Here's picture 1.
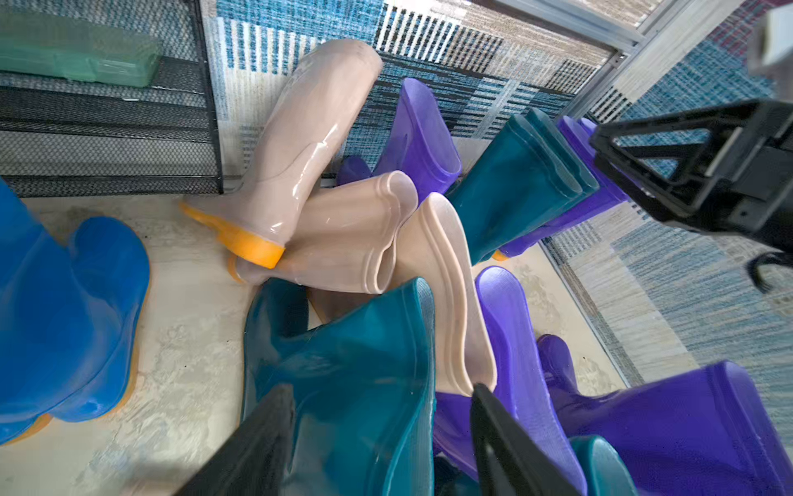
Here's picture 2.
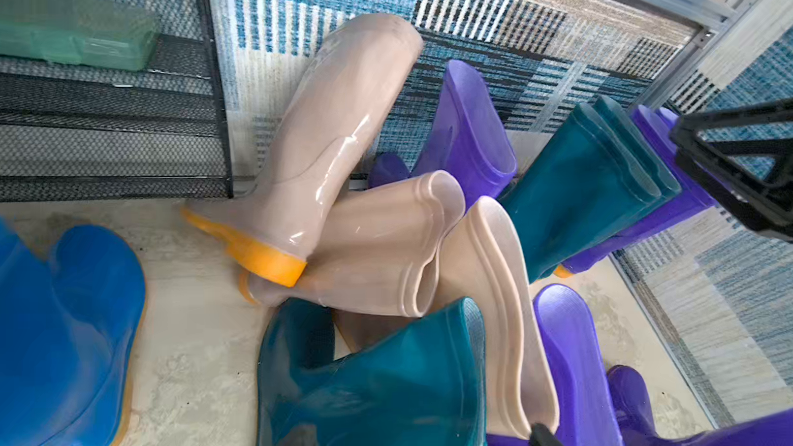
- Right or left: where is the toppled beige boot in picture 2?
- left
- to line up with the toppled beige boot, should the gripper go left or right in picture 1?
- left
